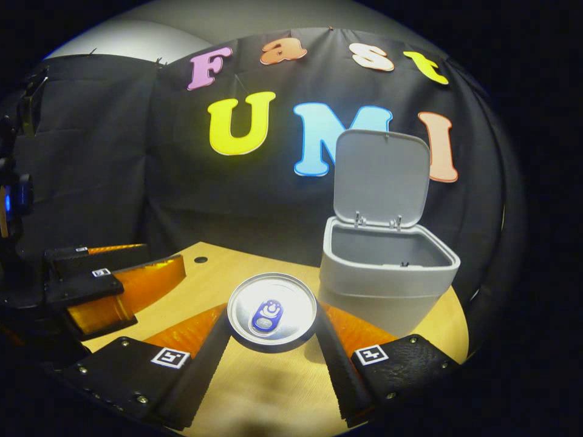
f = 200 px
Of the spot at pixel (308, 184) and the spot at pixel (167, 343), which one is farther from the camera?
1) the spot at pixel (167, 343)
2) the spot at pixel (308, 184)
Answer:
2
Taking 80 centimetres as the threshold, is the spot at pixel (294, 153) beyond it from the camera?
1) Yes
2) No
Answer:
2
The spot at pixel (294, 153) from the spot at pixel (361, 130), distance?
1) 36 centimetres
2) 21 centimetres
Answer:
1
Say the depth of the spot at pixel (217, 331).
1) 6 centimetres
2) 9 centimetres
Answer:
2
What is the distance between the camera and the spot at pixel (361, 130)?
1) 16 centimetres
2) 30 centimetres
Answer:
2
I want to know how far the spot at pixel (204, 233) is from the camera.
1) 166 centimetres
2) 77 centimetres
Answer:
2
